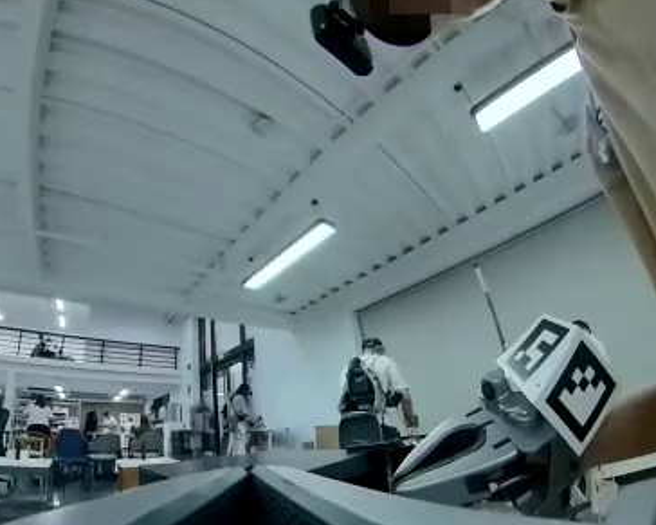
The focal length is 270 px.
Judging from the image, how far is the spot at pixel (82, 403) from the spot at pixel (294, 157) in meters? Just the number.
5.20
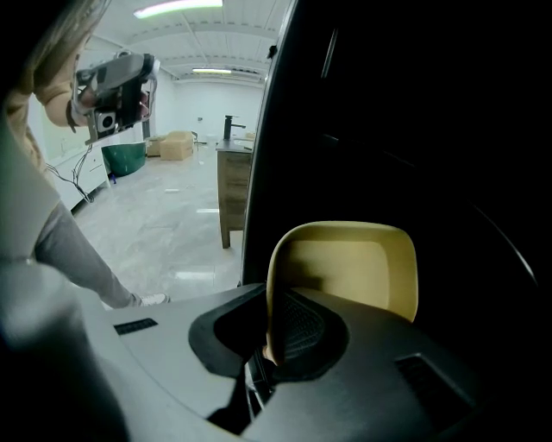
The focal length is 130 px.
Judging from the image, how far is the spot at pixel (159, 187) from the spot at pixel (191, 243) in meters? Just the number.
1.33
